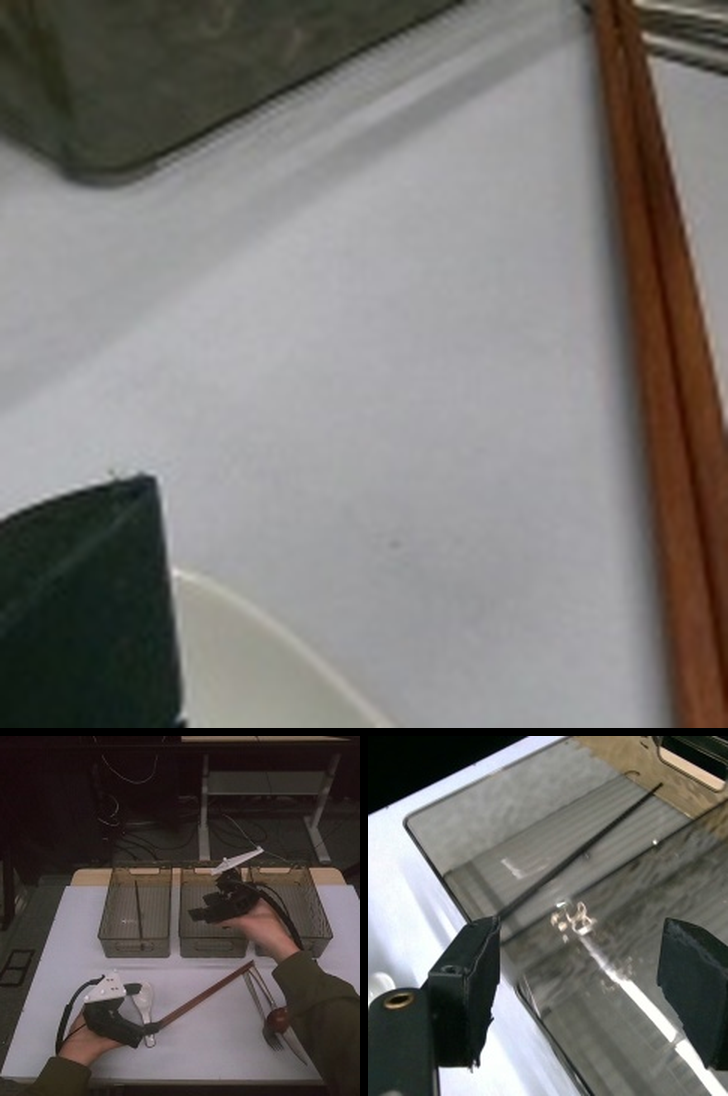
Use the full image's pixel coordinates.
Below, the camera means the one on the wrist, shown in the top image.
As far as I can tell, pixel x=720, y=544 is 15.3 centimetres from the camera.
Weighing pixel x=306, y=587 against pixel x=383, y=135 for camera distance, the nearer is pixel x=306, y=587.
Measured from the camera, the closer of pixel x=269, y=369 and pixel x=344, y=12 is pixel x=269, y=369.
Straight-line distance, pixel x=35, y=226 to pixel x=344, y=12: 8.8 centimetres.
Relative to the camera, pixel x=35, y=226 sits at a depth of 21.8 centimetres.
The z-distance from the camera to pixel x=335, y=7 is 24.9 centimetres.
